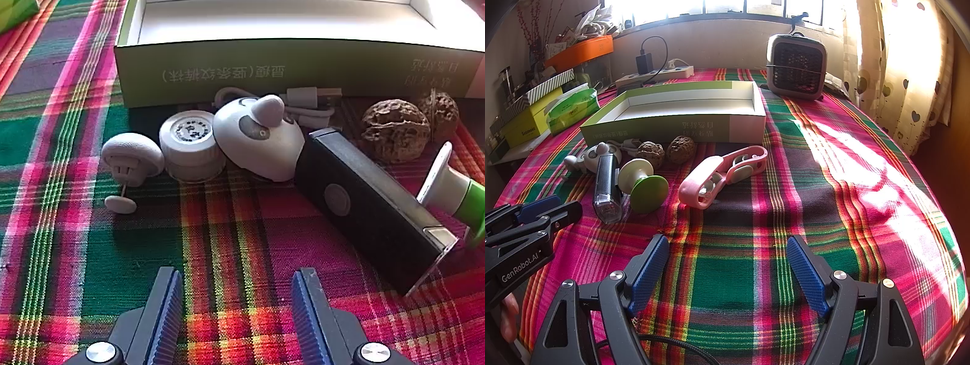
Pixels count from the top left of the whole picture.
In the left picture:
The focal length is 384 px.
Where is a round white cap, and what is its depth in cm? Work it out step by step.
Pixel: (192, 145)
Opposite edges: (183, 112), (199, 181)
Span in the image = sqrt((199 - 183)**2 + (181 - 112)**2) = 71 px
True span ~ 3.0 cm
Depth = focal length * true span / span in the image = 384 * 3.0 / 71 = 16.2 cm
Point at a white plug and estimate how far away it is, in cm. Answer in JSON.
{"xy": [132, 158], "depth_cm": 14.3}
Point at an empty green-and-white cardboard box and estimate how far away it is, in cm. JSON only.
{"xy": [299, 70], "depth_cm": 18.3}
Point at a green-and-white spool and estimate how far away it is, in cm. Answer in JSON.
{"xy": [470, 195], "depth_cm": 12.7}
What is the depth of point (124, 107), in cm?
18.8
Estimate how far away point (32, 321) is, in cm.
11.6
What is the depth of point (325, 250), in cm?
13.8
